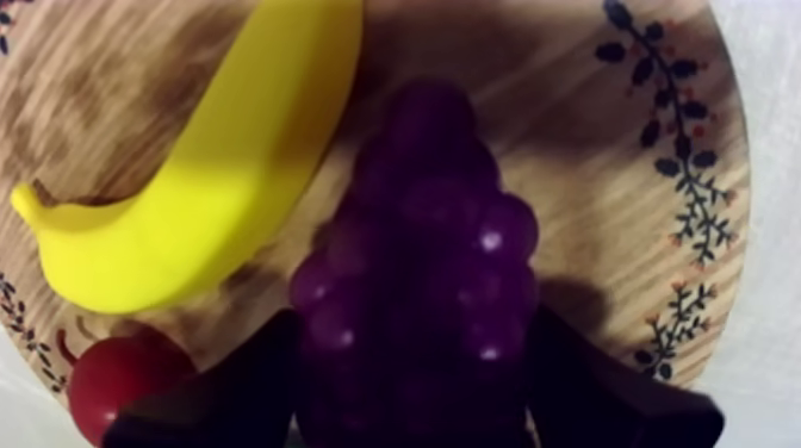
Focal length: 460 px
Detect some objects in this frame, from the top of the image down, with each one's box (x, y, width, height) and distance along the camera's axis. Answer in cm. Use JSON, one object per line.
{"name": "round wooden board", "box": [0, 0, 749, 403], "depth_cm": 11.1}
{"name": "yellow banana", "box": [11, 0, 351, 313], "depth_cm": 9.1}
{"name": "red cherry", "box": [67, 326, 130, 121], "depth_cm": 13.4}

